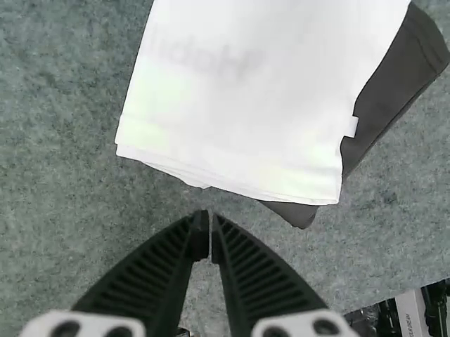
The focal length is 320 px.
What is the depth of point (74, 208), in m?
0.256
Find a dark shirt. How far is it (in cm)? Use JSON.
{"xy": [394, 92], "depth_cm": 21.2}
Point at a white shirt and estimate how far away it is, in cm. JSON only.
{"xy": [260, 92], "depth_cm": 19.9}
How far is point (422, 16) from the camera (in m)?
0.210
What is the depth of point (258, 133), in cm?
19.8
